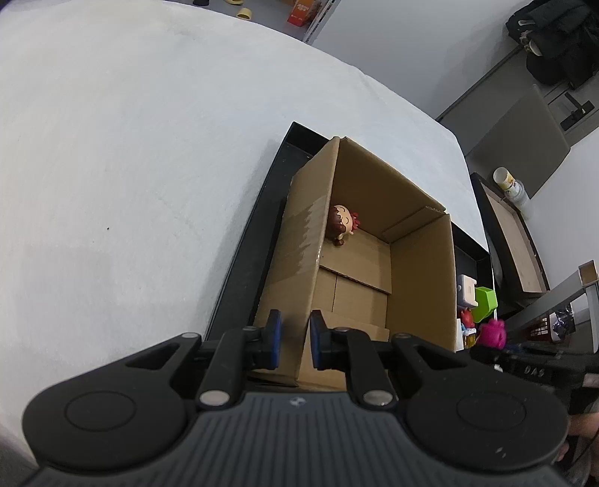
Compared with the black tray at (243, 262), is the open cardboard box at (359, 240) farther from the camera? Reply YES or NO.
YES

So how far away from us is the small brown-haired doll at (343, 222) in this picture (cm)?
27.8 centimetres

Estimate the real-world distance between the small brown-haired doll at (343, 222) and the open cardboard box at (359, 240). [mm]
50 millimetres

